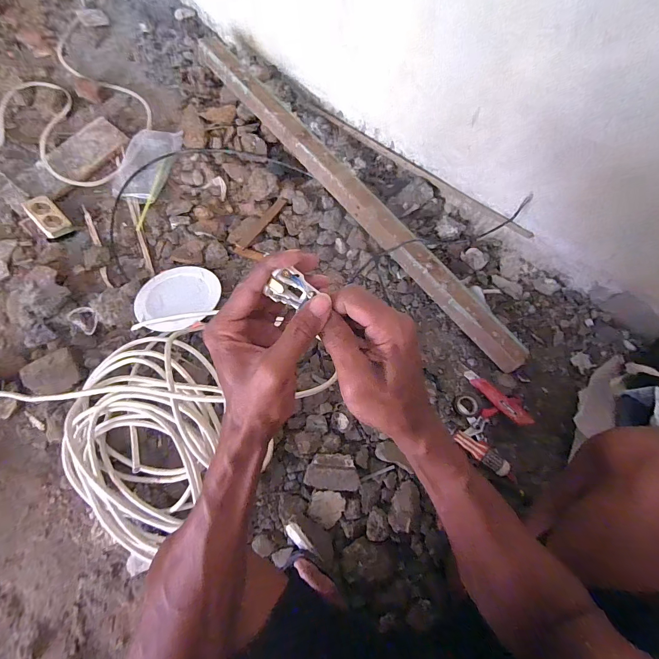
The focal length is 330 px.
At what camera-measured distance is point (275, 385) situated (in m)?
0.23

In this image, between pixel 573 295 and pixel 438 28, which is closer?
pixel 438 28

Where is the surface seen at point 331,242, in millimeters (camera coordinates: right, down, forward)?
(6, -216, 829)

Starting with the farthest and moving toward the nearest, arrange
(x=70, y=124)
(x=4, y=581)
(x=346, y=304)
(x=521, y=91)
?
1. (x=70, y=124)
2. (x=4, y=581)
3. (x=521, y=91)
4. (x=346, y=304)

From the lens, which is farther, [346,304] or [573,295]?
[573,295]

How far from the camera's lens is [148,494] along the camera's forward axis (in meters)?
0.67

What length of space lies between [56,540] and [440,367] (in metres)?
0.83

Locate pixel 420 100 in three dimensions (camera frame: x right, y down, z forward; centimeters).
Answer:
(18.8, -47.3, 68.9)

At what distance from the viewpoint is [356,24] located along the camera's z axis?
66.2cm

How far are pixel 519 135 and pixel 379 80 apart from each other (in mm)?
324

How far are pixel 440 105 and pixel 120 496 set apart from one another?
0.97m

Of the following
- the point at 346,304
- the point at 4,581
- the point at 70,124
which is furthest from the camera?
the point at 70,124

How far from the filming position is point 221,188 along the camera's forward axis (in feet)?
2.85

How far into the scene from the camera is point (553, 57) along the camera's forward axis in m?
0.48

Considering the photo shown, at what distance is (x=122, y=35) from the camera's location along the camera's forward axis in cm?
97.5

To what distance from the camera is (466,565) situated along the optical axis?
0.960ft

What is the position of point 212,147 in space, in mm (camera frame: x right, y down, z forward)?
(-309, -480, 881)

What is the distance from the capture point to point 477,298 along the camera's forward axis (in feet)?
2.38

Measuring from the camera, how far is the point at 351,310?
241mm

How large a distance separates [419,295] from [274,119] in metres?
0.55

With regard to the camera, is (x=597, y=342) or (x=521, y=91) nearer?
(x=521, y=91)

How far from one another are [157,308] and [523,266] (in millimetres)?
822

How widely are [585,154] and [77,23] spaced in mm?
1399
